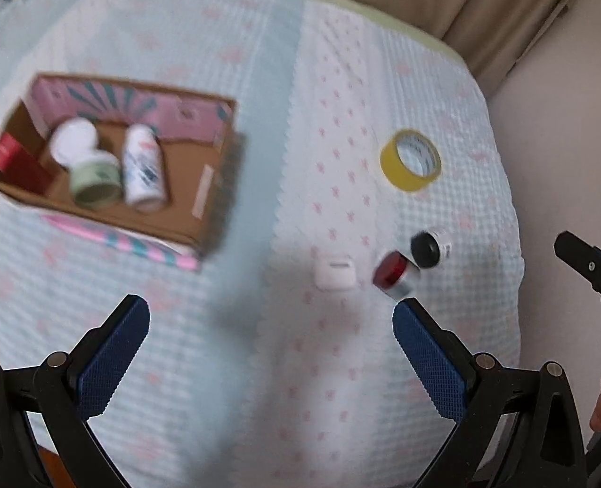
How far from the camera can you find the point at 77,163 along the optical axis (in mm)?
243

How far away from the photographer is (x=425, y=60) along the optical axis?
0.530 metres

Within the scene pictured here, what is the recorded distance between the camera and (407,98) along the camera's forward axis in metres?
0.470

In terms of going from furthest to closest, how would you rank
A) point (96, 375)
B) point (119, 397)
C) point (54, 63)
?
point (54, 63)
point (119, 397)
point (96, 375)

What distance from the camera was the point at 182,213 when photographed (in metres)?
0.314

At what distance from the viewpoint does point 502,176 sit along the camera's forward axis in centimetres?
49.0

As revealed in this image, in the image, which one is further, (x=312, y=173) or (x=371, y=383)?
(x=312, y=173)

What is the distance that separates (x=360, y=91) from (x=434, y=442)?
0.571 meters

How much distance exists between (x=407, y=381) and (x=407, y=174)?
0.915ft

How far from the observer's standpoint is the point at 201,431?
0.842ft

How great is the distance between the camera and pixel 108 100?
0.265 m

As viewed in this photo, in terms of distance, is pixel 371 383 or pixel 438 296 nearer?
pixel 371 383

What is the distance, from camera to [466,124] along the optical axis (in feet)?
1.646

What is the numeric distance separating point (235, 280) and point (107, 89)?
10.90 inches

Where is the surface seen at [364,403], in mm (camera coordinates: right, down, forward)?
(81, 195, 310)

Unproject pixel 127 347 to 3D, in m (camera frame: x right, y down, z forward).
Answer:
(-0.060, 0.038, 0.085)

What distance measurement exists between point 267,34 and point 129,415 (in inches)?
24.67

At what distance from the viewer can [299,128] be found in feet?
1.278

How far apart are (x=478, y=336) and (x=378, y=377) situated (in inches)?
7.37

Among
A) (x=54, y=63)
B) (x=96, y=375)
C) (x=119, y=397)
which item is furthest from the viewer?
(x=54, y=63)

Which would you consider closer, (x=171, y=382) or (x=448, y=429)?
(x=171, y=382)

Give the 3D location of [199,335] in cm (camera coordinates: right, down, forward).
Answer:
(-10.5, 10.0, 28.7)

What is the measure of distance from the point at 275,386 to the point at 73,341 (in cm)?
23.6
